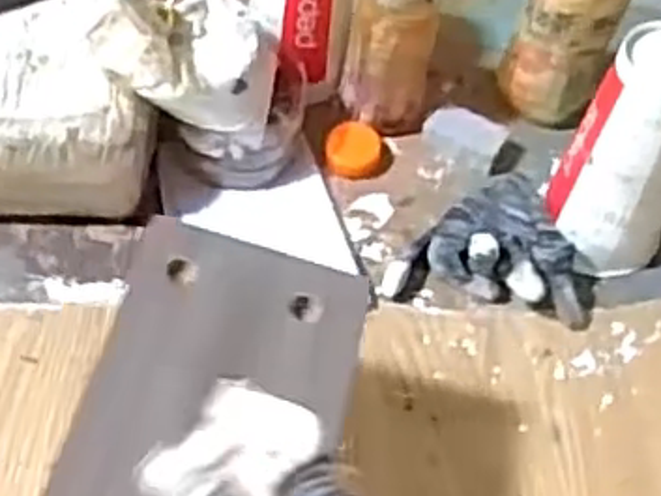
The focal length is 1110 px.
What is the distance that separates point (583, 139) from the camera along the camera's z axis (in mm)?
722

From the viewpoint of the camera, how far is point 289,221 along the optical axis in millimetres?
777

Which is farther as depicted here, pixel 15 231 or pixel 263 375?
pixel 15 231

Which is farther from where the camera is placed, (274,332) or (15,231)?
(15,231)

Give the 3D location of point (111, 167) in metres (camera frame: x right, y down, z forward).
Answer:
(-0.140, -0.052, 0.707)

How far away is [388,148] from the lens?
0.814 m

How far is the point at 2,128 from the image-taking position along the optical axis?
0.681 meters

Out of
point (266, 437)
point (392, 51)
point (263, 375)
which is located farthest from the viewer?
point (392, 51)

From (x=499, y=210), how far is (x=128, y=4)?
28.4cm

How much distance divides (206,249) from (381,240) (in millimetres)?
245

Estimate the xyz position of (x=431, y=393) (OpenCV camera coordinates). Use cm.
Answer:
(6.2, 9.0, 70.2)

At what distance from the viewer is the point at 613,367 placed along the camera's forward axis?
730mm

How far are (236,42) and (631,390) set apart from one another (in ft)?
1.106

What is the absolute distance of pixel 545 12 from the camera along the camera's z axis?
29.58 inches

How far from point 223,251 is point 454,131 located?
0.305 meters

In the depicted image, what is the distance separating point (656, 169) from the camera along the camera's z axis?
702 millimetres

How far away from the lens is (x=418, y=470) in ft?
2.195

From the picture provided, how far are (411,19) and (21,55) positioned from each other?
25.8cm

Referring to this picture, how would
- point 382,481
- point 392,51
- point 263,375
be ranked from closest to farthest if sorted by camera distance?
point 263,375, point 382,481, point 392,51

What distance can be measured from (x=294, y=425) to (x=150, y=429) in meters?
0.100

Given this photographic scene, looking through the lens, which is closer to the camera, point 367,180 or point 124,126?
point 124,126

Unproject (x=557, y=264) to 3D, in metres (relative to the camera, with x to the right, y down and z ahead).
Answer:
(0.149, 0.011, 0.742)

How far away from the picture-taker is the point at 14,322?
0.714 meters
